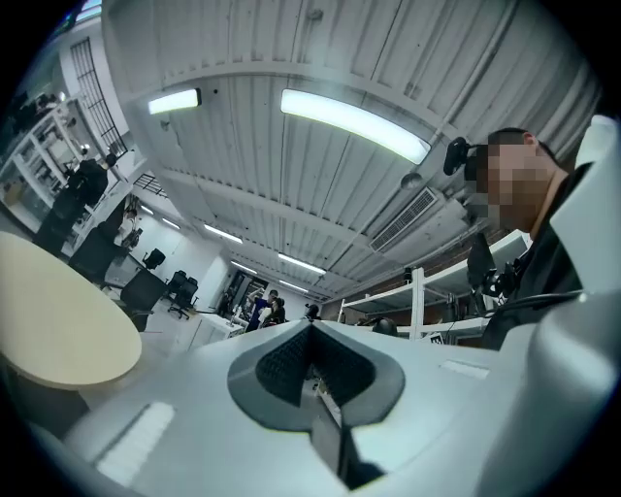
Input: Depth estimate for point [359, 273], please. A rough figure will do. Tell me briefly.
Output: Approximately 3.7 metres.
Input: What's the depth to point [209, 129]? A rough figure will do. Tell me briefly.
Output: Its depth is about 1.5 metres.
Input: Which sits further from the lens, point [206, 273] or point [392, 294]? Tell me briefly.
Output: Looks like point [206, 273].
